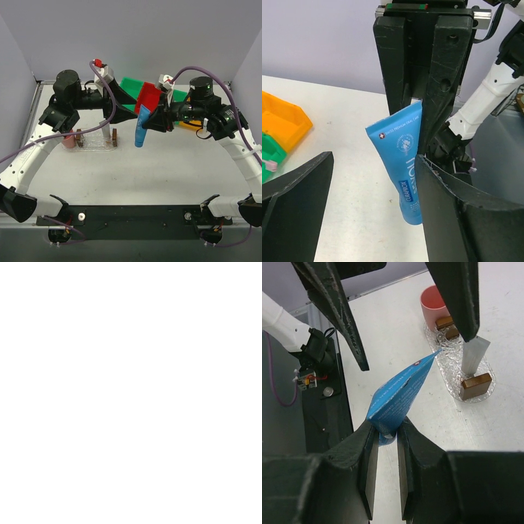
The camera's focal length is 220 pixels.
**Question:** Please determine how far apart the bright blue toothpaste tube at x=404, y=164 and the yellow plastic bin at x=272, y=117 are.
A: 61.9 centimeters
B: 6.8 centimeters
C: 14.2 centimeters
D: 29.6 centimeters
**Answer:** A

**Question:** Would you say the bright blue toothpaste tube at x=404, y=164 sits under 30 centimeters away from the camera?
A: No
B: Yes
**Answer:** B

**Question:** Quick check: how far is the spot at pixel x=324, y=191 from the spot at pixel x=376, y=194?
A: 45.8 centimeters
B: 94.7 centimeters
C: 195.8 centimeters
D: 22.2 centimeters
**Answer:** A

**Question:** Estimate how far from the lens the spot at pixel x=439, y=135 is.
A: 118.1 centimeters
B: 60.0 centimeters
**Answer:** B

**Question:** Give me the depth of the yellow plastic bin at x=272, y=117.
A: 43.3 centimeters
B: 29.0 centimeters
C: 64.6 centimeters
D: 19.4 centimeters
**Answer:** C

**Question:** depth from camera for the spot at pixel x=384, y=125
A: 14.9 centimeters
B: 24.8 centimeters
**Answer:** A

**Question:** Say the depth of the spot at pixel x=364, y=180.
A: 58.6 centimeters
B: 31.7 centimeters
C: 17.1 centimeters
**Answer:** A

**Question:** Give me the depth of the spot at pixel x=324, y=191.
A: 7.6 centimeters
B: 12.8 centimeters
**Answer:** B

